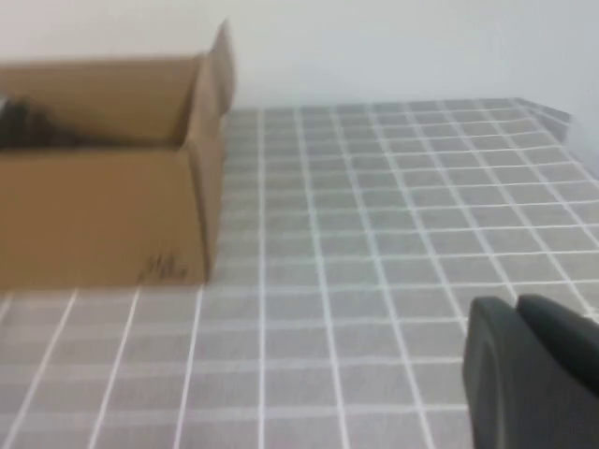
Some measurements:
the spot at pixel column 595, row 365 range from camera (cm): 9
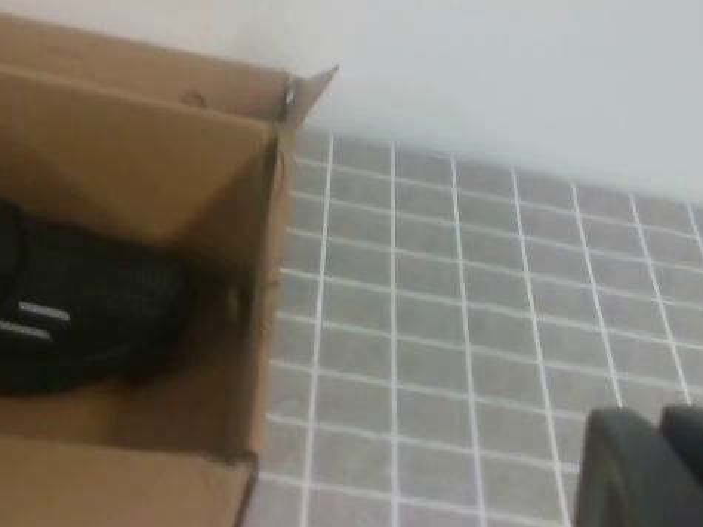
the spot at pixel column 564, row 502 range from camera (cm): 44
